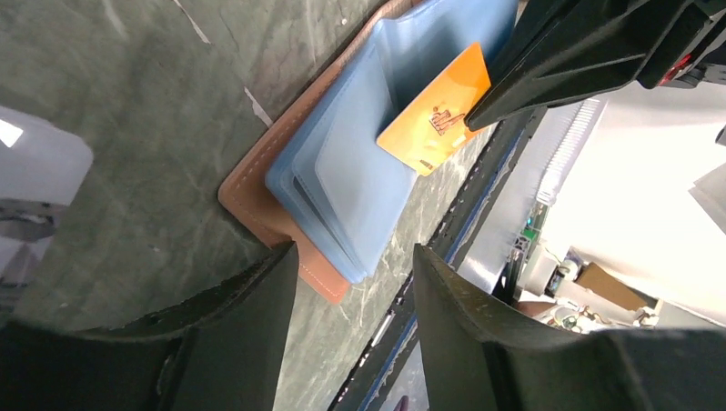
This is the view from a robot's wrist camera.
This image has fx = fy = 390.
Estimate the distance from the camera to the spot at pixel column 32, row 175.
I'd estimate 68 mm.
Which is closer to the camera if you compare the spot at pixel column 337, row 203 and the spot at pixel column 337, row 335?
The spot at pixel column 337, row 203.
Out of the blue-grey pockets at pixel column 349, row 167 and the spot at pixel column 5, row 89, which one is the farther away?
the blue-grey pockets at pixel column 349, row 167
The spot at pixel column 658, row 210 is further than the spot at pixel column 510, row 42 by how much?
Roughly 1359 mm farther from the camera.
